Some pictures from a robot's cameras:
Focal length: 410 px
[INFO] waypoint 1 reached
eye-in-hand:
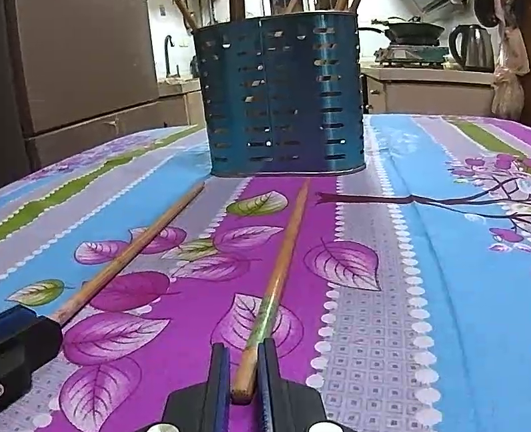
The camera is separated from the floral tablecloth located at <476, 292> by 159 mm.
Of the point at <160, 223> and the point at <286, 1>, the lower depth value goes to the point at <160, 223>.
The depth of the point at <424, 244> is 209 mm.
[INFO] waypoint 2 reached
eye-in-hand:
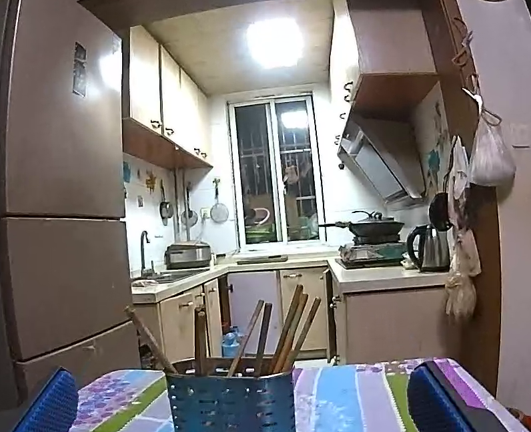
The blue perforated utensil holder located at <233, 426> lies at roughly 410 mm from the camera.
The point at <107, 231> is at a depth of 1241 mm.
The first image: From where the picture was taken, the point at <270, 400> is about 91 mm away.
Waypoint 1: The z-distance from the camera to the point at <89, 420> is 110 mm.
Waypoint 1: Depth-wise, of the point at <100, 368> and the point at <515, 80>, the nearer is the point at <100, 368>.
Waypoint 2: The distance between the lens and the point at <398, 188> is 2447 mm.
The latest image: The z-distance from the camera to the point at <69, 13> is 1063 mm.
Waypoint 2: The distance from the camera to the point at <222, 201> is 3670 mm.
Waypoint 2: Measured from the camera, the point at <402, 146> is 2264 mm away.
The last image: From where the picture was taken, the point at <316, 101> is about 3671 mm away.
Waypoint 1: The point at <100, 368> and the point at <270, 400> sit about 78 mm from each other.
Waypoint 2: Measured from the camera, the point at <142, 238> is 2703 mm away.
